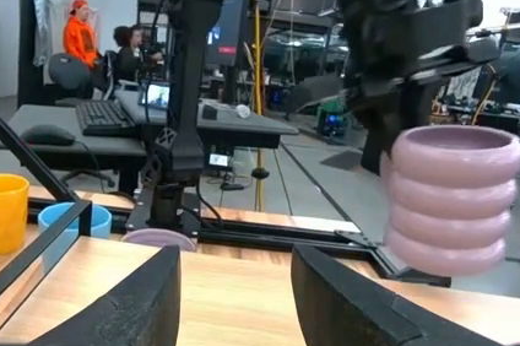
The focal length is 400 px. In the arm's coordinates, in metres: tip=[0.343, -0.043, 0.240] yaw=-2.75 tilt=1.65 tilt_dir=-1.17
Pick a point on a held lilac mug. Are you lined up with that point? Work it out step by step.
Held lilac mug: at (458, 201)
Spot straight below the gripper: below the image
Offset right in the image ≈ 0.196 m
Offset up in the image ≈ 0.198 m
Image right, in the arm's axes = (cos(yaw), sin(yaw)) = (cos(-2.75), sin(-2.75)) = (-0.924, -0.382)
Image up, in the arm's axes = (-sin(yaw), cos(yaw)) = (0.382, -0.924)
Move = offset right * image right + offset up * image up = 0.196 * (-0.924, -0.382) + 0.198 * (0.382, -0.924) = (-0.105, -0.258) m
New position = tip + move = (0.343, -0.043) + (-0.105, -0.258) = (0.238, -0.301) m
Distance to move = sqrt((-0.105)^2 + (-0.258)^2) = 0.279 m
Lined up (within 0.02 m)? 0.279 >= 0.02, so no
